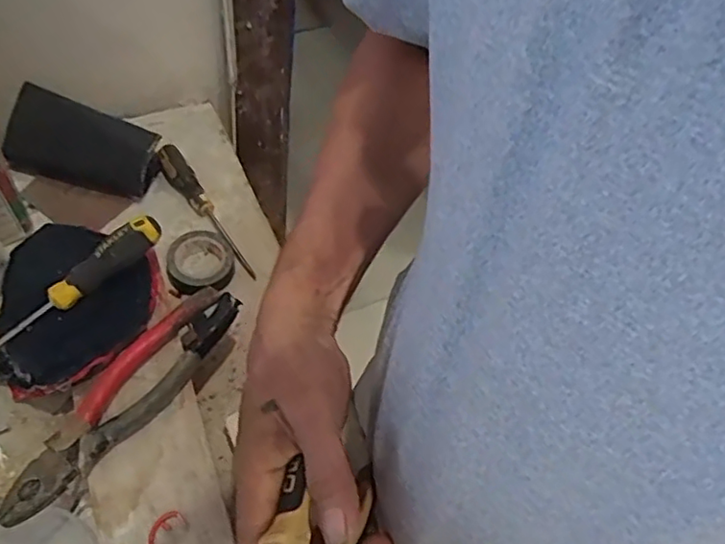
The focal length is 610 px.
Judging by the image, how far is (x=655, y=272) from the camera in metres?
0.197

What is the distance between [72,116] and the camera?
0.613m

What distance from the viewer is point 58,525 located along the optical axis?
1.432ft

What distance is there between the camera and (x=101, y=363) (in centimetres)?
46.9

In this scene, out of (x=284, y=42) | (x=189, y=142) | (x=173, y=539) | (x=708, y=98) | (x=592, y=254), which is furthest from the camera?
(x=284, y=42)

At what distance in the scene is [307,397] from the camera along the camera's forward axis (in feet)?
1.050

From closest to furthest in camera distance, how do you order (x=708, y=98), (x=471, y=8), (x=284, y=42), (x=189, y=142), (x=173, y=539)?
(x=708, y=98) < (x=471, y=8) < (x=173, y=539) < (x=189, y=142) < (x=284, y=42)

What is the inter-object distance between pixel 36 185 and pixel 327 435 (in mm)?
483

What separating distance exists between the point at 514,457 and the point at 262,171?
0.707 m

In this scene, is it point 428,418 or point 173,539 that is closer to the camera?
point 428,418

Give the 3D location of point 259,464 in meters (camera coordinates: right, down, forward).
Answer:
(-0.055, 0.103, 0.318)

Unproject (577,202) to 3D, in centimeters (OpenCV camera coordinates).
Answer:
(7.0, -2.2, 20.9)

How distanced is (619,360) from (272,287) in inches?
8.22

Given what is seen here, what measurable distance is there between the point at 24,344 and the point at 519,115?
1.443 ft

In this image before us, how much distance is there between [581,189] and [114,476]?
381 millimetres

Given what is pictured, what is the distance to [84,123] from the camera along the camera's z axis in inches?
24.23

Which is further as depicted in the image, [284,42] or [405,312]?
[284,42]

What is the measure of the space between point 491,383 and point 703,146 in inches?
4.52

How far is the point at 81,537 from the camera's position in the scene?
43.8 cm

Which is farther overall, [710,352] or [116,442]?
[116,442]

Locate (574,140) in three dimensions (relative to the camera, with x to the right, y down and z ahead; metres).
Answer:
(0.067, -0.042, 0.206)

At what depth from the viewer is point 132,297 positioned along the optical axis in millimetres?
498

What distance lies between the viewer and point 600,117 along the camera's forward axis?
199 mm
